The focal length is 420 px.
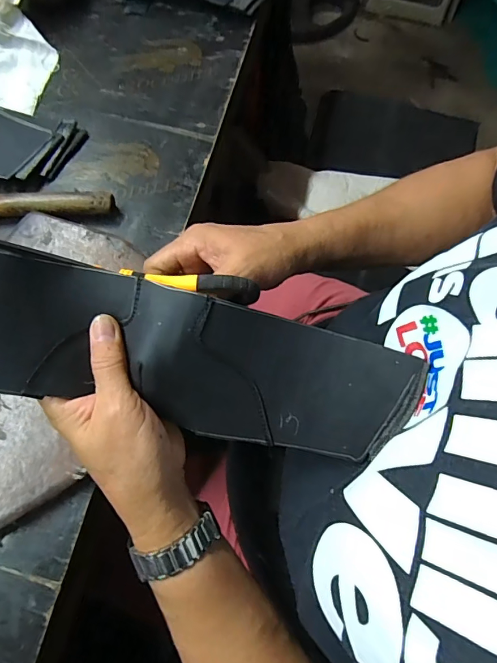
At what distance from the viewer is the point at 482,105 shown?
150.6 centimetres

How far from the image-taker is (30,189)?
40.6 cm

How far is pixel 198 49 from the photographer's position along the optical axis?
50.0 centimetres

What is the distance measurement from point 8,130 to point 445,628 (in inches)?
20.30

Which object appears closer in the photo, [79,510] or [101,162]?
[79,510]

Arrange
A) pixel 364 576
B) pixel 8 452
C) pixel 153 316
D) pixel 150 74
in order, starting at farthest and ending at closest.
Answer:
1. pixel 150 74
2. pixel 8 452
3. pixel 153 316
4. pixel 364 576

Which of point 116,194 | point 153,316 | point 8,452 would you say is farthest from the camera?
point 116,194

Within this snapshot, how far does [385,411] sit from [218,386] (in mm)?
100

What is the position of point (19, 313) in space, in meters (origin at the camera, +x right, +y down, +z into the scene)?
(-0.133, -0.010, 0.227)

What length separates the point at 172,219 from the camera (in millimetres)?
417

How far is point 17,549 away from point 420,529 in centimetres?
28.6

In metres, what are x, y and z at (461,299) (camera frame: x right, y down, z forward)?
(0.101, -0.016, 0.225)

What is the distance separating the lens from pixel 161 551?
23.9 centimetres

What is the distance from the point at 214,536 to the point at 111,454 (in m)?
0.090

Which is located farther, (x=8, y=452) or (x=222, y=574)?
(x=8, y=452)

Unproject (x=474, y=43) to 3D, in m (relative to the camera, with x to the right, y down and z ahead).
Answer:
(0.758, -1.002, 1.584)

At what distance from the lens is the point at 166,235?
0.412m

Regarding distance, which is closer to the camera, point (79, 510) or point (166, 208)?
point (79, 510)

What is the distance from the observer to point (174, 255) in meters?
0.306

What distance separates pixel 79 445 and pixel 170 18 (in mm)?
539

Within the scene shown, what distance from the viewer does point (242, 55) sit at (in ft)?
1.652

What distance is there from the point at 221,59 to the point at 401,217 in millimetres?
316

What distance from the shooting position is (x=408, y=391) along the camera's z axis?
0.840 ft
